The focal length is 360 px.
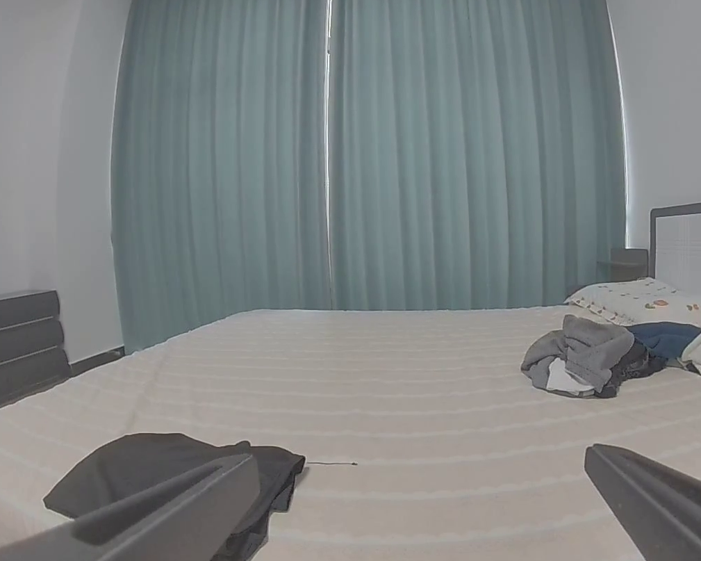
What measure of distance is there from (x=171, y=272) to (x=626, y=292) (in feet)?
8.417

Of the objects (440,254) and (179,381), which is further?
(440,254)

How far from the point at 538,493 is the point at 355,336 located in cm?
92.0

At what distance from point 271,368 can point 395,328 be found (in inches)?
21.76

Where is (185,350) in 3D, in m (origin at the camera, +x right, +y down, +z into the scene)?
(-0.532, 0.220, 1.115)

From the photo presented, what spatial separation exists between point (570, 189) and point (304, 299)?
164.1cm

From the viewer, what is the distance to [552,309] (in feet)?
4.749

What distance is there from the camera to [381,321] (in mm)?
1501

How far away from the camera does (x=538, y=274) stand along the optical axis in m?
1.810

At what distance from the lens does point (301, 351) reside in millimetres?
1093

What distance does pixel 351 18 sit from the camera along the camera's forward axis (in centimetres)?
186.3

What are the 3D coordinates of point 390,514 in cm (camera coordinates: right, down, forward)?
(3.8, 27.5, 37.8)

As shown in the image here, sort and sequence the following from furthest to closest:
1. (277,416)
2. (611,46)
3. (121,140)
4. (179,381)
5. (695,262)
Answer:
1. (121,140)
2. (611,46)
3. (695,262)
4. (179,381)
5. (277,416)

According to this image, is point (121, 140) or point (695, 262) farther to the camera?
point (121, 140)

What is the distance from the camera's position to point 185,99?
218.9 centimetres

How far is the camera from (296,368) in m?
0.927

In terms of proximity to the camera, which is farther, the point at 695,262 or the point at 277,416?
the point at 695,262

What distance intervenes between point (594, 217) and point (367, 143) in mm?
1349

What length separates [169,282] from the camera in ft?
7.760

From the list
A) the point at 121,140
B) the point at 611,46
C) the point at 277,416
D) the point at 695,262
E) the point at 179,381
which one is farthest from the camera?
the point at 121,140

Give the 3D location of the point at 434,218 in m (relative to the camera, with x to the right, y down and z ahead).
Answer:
(0.452, -0.337, 1.905)

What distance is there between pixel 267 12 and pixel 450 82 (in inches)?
50.23

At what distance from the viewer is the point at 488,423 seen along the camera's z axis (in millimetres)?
564
